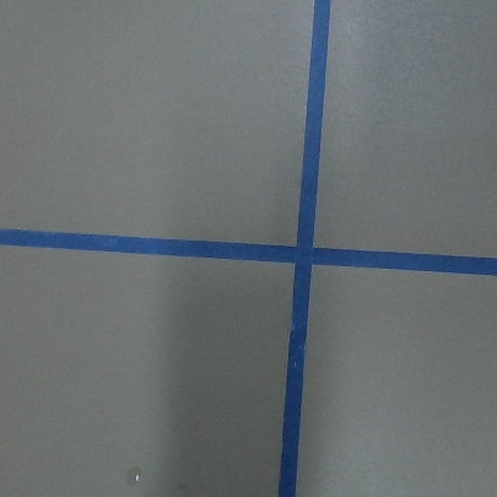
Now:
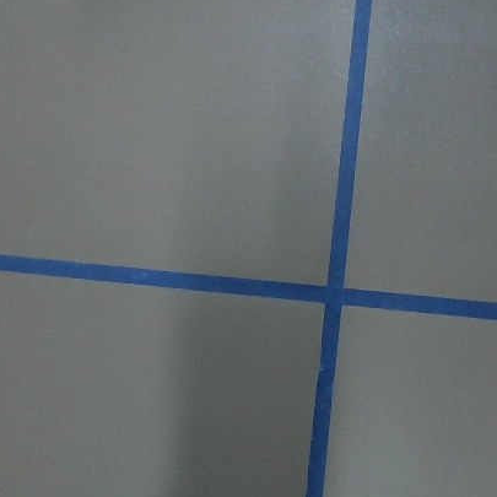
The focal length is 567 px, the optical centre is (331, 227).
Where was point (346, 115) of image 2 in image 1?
[311, 75]
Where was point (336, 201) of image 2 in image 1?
[304, 161]
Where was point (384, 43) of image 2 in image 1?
[347, 0]
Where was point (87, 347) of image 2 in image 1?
[60, 316]
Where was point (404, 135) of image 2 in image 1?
[370, 92]
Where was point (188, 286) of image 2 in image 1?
[158, 251]
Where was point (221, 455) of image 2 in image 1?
[196, 418]
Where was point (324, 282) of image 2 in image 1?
[294, 243]
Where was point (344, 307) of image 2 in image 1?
[314, 266]
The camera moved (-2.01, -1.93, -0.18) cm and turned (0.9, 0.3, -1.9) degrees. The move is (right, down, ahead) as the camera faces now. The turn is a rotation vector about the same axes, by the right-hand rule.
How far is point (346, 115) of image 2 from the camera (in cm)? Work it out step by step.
Match in image 1: (311, 75)
Lens distortion: small
Corrected for the turn = (311, 75) rotated by (-0.9, -0.3, 1.9) degrees = (313, 84)
Disparity in x = 313 - 346 = -33 px
Pixels from centre = 313 - 331 = -18 px
Depth = (focal length × move right - pixels from centre × move ahead) / disparity = (567 × (-2.01) - (-18) × (-0.18)) / (-33) = (-1139.67 - 3.24) / (-33) = -1142.91 / (-33) = 34.6 cm
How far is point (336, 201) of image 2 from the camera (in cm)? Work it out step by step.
Match in image 1: (304, 161)
Lens distortion: small
Corrected for the turn = (304, 161) rotated by (-0.9, -0.3, 1.9) degrees = (303, 169)
Disparity in x = 303 - 336 = -33 px
Pixels from centre = 303 - 331 = -28 px
Depth = (focal length × move right - pixels from centre × move ahead) / disparity = (567 × (-2.01) - (-28) × (-0.18)) / (-33) = (-1139.67 - 5.04) / (-33) = -1144.71 / (-33) = 34.7 cm
